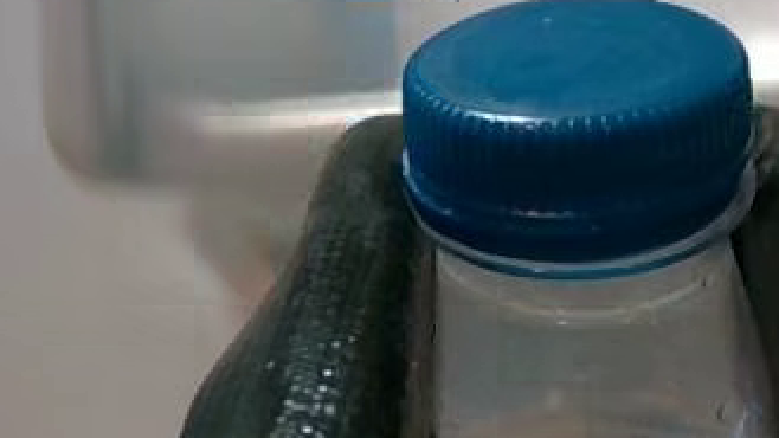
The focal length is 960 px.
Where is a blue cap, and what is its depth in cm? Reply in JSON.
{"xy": [578, 129], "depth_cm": 6.9}
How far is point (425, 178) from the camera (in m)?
0.076
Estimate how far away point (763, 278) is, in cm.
7.8
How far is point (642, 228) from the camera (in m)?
0.073
